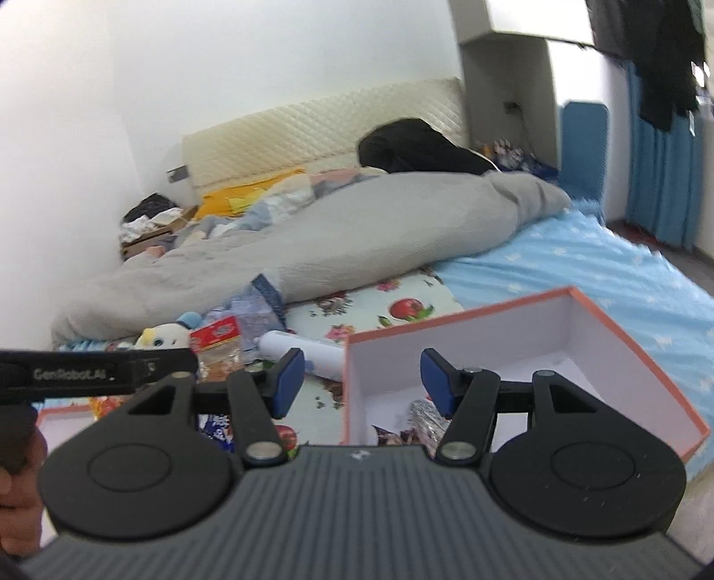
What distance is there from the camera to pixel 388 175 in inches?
40.36

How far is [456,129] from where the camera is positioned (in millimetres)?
1946

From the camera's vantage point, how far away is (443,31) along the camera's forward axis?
5.555ft

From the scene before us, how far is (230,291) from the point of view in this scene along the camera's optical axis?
71.0cm

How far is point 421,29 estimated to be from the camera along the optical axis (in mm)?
1685

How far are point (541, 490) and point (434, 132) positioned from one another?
132.4 centimetres

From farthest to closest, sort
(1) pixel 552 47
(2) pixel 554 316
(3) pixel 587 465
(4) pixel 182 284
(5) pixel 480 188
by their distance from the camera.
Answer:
(1) pixel 552 47 → (5) pixel 480 188 → (4) pixel 182 284 → (2) pixel 554 316 → (3) pixel 587 465

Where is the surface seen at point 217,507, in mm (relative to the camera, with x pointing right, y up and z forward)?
(-23, -37, 39)

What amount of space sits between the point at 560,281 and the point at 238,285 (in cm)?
70.7

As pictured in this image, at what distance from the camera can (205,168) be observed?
1.889 meters

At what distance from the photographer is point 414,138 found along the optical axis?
1.204 metres

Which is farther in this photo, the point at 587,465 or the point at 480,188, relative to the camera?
the point at 480,188

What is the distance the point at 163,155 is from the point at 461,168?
194.5 centimetres

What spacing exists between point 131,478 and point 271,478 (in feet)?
0.087

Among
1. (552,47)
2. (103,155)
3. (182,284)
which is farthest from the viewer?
(103,155)

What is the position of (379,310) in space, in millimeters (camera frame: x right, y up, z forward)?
(33, -76, 666)

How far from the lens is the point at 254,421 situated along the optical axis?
0.065m

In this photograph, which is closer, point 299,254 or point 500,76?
point 299,254

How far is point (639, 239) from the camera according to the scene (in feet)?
5.629

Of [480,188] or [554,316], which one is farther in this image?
[480,188]

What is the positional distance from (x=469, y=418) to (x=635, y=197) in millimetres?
2666

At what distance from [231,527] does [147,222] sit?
214.8cm

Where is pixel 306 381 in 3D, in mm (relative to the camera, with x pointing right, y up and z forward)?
(-95, -181, 526)
